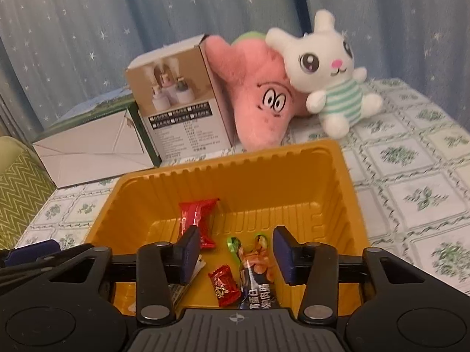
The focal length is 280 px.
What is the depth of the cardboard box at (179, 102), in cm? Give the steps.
True span ~ 14.4 cm
Endpoints: (142, 117), (223, 86)
Apparent span = sqrt((223 - 142)**2 + (117 - 86)**2) = 87 px
Distance from the camera = focal length * true span / apparent span = 280 * 14.4 / 87 = 46.3 cm
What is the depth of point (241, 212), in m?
0.32
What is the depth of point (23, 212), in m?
0.89
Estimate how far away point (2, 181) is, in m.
0.86
